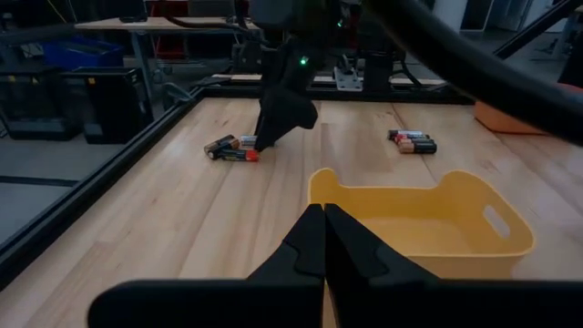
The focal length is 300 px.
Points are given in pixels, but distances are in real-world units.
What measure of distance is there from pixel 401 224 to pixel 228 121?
1.142ft

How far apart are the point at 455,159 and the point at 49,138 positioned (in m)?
2.898

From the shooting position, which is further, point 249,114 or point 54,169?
point 54,169

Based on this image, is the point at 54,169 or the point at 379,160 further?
the point at 54,169

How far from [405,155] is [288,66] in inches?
7.99

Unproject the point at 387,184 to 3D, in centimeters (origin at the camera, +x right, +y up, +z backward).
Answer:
(11.3, -2.1, -35.6)

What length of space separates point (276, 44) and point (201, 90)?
30.5 cm

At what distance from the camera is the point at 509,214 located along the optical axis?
8.79 inches

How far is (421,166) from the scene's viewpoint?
15.37 inches

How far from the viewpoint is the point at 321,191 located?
0.865 feet

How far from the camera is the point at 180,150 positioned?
0.429m

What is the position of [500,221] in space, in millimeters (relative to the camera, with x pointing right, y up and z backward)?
(168, -45, -237)

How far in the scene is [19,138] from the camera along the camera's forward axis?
7.655ft

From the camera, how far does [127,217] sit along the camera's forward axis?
0.996 ft

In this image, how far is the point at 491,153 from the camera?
1.375ft

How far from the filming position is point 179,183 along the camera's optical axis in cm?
35.7

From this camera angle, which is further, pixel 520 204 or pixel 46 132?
pixel 46 132

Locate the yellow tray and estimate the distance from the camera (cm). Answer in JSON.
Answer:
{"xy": [428, 227], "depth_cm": 28.2}
